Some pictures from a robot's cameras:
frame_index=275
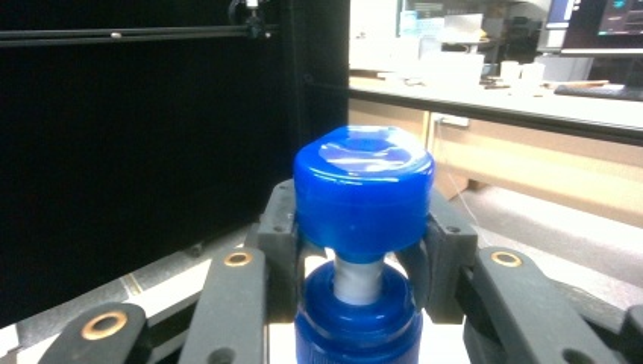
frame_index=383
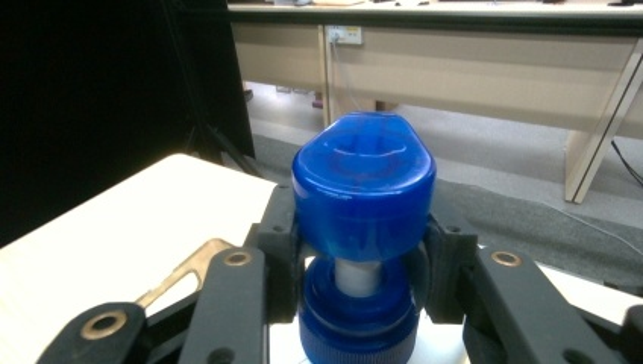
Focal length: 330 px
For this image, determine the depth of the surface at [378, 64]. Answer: approximately 1.51m
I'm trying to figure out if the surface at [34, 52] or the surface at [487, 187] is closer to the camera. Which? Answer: the surface at [34, 52]
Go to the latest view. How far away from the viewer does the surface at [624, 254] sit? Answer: approximately 1.20m
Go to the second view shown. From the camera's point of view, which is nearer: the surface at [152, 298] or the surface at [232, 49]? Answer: the surface at [152, 298]
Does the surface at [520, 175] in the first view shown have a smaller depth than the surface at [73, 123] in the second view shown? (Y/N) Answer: N
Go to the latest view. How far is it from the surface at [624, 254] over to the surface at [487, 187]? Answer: approximately 0.54m
